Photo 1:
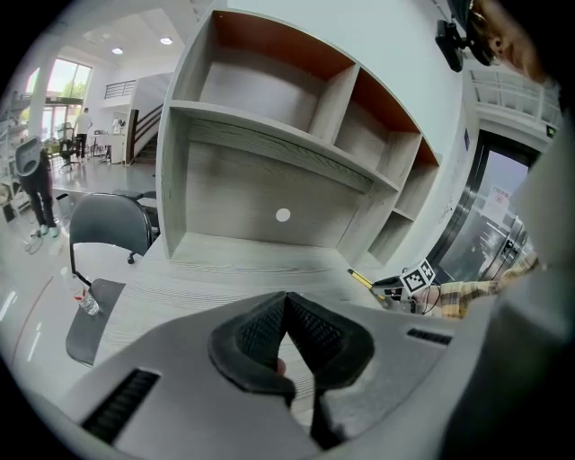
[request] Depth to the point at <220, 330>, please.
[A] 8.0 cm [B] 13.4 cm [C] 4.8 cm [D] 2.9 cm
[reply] [C]
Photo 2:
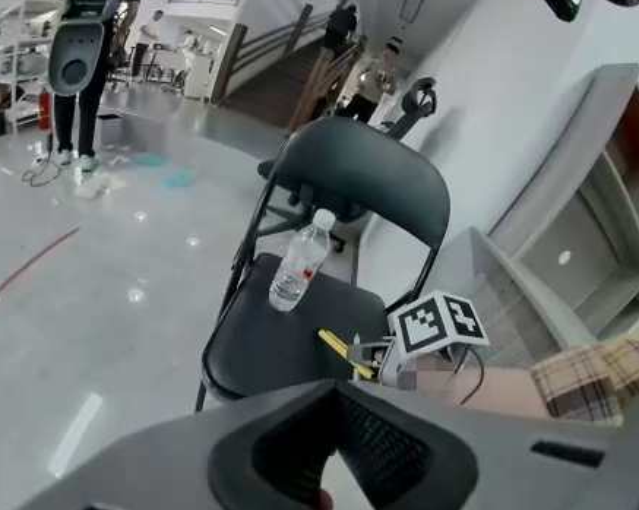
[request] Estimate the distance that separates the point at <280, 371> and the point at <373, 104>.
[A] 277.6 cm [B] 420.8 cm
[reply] [B]
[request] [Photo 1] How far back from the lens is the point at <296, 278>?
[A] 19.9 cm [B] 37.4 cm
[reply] [B]
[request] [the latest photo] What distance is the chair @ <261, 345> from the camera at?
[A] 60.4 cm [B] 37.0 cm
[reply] [B]
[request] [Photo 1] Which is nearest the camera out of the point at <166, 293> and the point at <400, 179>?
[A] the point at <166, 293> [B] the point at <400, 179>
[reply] [A]
